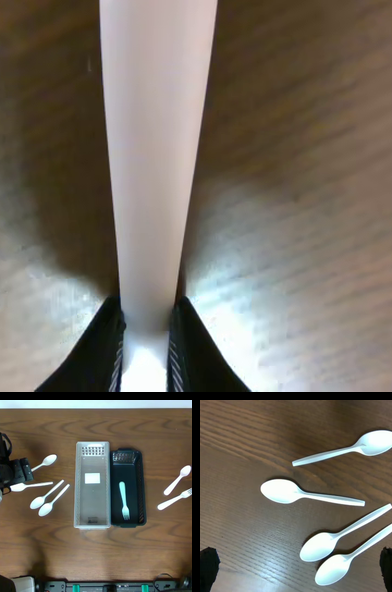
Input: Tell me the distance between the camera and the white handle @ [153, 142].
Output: 7.7 centimeters
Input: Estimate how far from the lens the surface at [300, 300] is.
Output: 10.0 centimeters
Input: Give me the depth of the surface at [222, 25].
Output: 7.3 centimeters
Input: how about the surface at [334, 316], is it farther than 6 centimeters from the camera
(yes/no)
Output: yes
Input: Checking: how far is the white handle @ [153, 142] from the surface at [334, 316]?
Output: 7.0 centimeters
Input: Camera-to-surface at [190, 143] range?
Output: 7.9 centimeters
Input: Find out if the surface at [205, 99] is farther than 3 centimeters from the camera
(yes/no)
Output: yes
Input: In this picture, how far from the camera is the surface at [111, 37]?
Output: 6.9 centimeters
